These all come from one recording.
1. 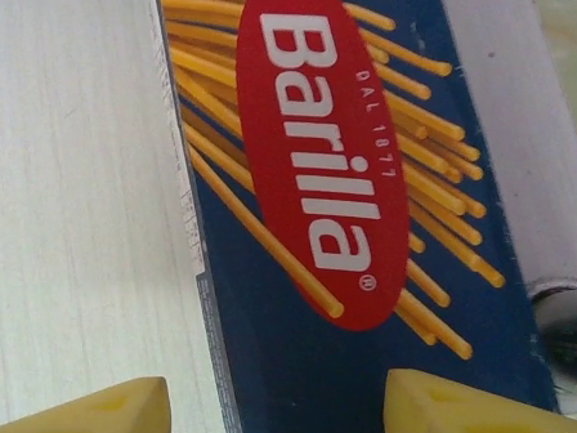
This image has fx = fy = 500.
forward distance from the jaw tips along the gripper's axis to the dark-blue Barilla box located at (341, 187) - 2.9cm
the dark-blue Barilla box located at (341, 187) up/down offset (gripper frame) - Up 3.0cm
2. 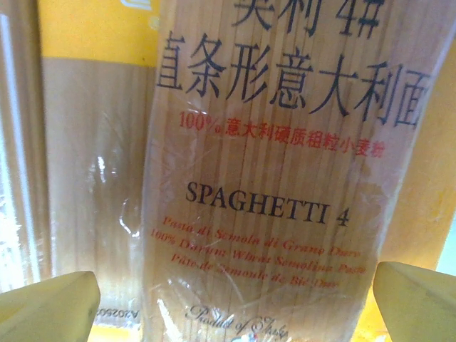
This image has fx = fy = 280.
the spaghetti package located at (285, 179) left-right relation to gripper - Right
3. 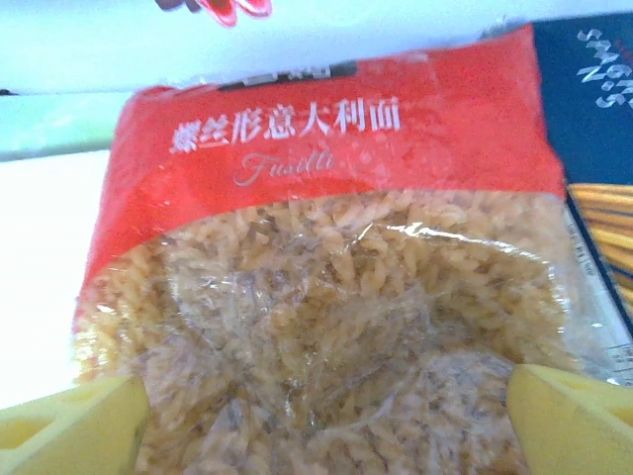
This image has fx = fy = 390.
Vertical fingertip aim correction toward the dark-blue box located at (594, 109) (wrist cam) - Up
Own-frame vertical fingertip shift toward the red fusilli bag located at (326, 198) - Up
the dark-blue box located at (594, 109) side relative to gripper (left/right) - Right
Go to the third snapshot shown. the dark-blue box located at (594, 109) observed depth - 14.1cm
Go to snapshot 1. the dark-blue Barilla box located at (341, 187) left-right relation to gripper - Right
